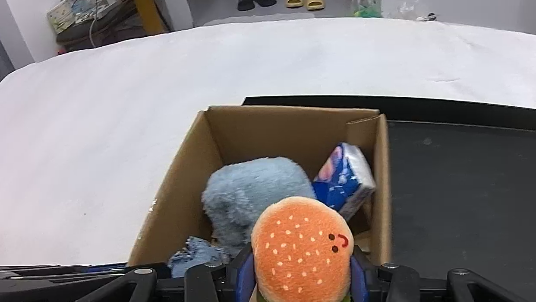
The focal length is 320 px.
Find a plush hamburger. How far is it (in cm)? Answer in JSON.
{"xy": [301, 260], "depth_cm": 11.8}
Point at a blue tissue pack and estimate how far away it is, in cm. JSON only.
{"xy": [344, 186], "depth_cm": 23.0}
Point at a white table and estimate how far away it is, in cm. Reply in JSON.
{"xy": [122, 104], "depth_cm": 48.9}
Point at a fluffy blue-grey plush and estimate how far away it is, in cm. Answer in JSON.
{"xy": [247, 199], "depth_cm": 21.4}
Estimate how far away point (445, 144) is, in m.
0.335
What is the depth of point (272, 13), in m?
1.754
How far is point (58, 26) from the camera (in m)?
1.113
